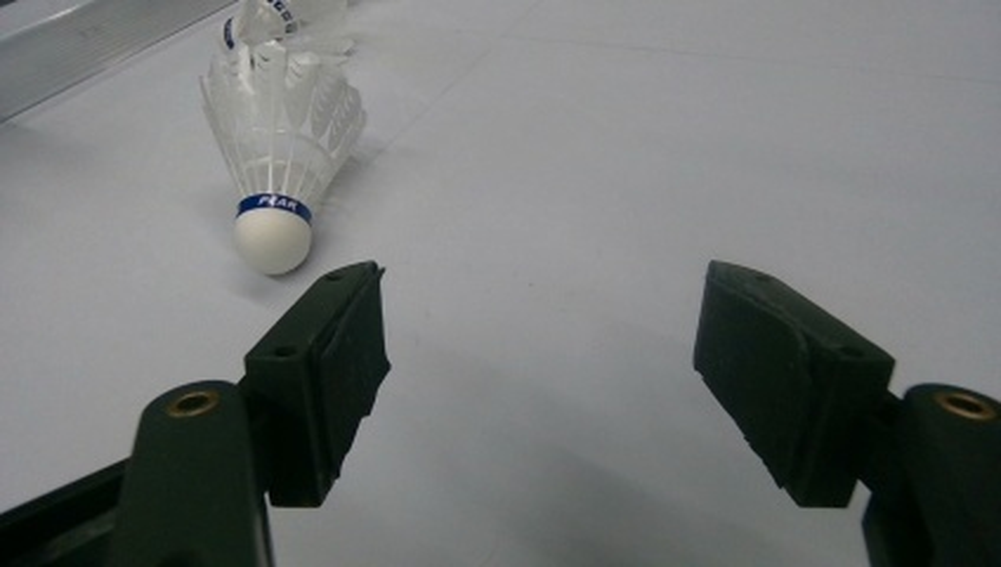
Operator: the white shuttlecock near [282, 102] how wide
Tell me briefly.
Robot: I'd estimate 4.8 centimeters.
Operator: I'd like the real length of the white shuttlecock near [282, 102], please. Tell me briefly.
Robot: About 6.9 centimeters.
